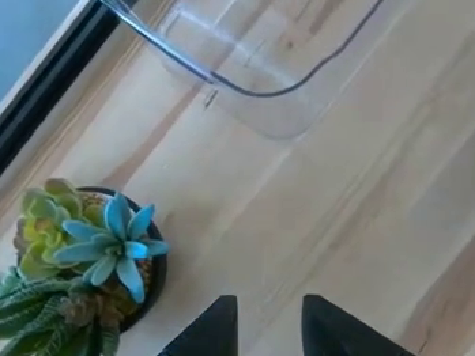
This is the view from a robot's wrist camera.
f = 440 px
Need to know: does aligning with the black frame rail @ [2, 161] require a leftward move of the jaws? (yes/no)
Yes

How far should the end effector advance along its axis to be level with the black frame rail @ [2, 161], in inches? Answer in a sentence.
To be level with the black frame rail @ [2, 161], the gripper must still advance 10.7 inches.

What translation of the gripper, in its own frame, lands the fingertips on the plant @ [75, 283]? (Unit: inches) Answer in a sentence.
The gripper should go 3.8 inches left, 1.9 inches down and 4.8 inches forward.

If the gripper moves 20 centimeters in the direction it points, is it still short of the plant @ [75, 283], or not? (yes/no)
No

